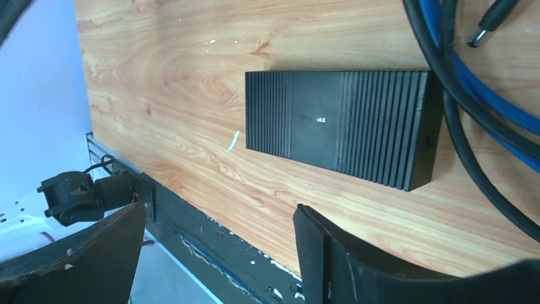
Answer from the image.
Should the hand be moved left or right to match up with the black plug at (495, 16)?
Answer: right
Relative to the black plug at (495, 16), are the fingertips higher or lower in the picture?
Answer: The fingertips are lower in the picture.
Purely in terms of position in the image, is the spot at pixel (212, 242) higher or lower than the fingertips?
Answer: In the image, the spot at pixel (212, 242) appears lower than the fingertips.
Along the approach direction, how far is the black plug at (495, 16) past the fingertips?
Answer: 6.4 centimeters ahead.
